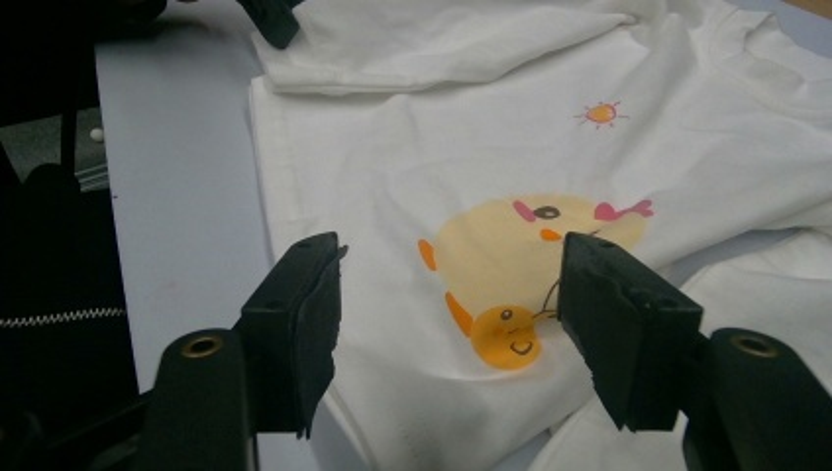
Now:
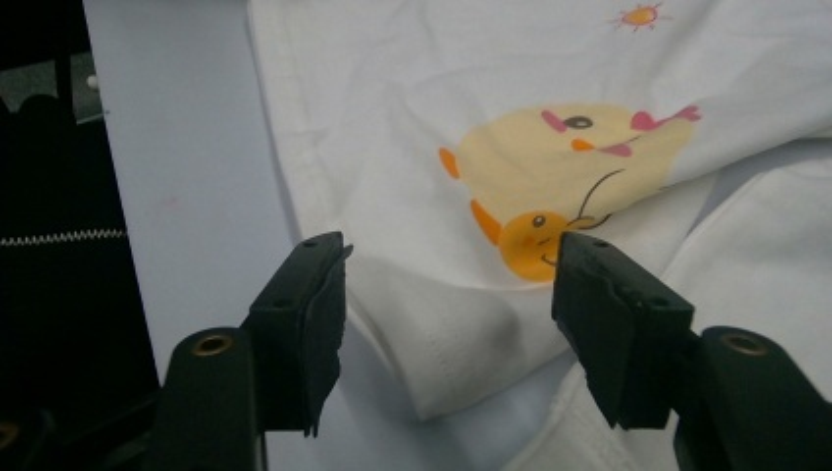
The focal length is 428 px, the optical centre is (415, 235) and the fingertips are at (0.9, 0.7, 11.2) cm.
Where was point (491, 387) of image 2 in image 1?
out of view
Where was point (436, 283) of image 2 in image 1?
[412, 374]
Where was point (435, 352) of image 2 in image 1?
[408, 446]
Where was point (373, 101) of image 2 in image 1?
[360, 191]
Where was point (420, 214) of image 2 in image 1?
[400, 305]
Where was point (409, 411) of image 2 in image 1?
out of view
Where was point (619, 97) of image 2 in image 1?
[583, 189]
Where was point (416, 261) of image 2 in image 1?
[395, 352]
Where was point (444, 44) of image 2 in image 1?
[426, 136]
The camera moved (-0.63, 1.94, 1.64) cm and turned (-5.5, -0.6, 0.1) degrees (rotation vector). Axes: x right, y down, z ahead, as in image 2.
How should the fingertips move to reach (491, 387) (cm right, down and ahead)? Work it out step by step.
Same point in image 1: out of view, so can't triangulate
Depth ≈ 12.4 cm
Right of the camera = (x − centre x) × depth ÷ focal length = (491 − 415) × 12.4 ÷ 428 = 2.2 cm
Down from the camera = (y − centre y) × depth ÷ focal length = (387 − 235) × 12.4 ÷ 428 = 4.4 cm
From the fingertips = (right, down, depth) − fingertips = (2.2, 4.4, 12.4) − (0.9, 0.7, 11.2) = (1.3, 3.7, 1.2) cm
Would closing now pinch that exact spot? no
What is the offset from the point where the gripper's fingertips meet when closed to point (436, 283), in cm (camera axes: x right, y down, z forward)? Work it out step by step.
Same point in image 1: (412, 374)
Lens distortion: small
With the camera's turn undone = (412, 374) rotated by (5.5, 0.6, -0.1) degrees = (417, 330)
Shift in y = 330 − 283 = 47 px
Pixels from centre = 330 − 235 = 95 px
Depth = (focal length × move down − pixels from centre × move ahead) ÷ shift = (428 × 1.94 − 95 × 1.64) ÷ 47 = (830.32 − 155.8) ÷ 47 = 674.52 ÷ 47 = 14.4 cm
Right of the camera = (x − centre x) × depth ÷ focal length = (436 − 415) × 14.4 ÷ 428 = 0.7 cm
Down from the camera = (y − centre y) × depth ÷ focal length = (283 − 235) × 14.4 ÷ 428 = 1.6 cm
From the fingertips = (right, down, depth) − fingertips = (0.7, 1.6, 14.4) − (0.9, 0.7, 11.2) = (-0.2, 0.9, 3.2) cm
Would closing now pinch that exact spot? no
